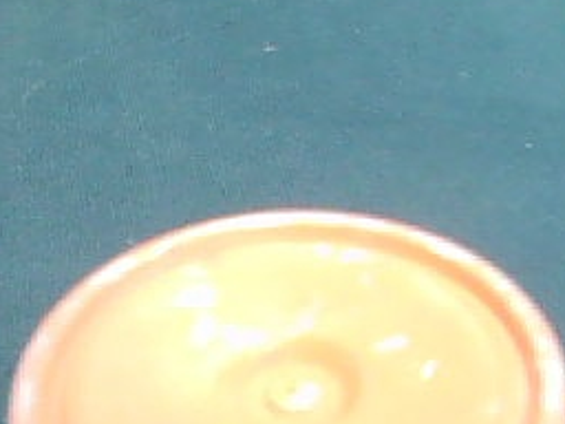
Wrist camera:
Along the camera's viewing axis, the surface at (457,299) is 9.6 cm out.
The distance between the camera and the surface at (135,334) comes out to 9.4 cm.
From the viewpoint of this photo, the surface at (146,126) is 65.2 cm away.
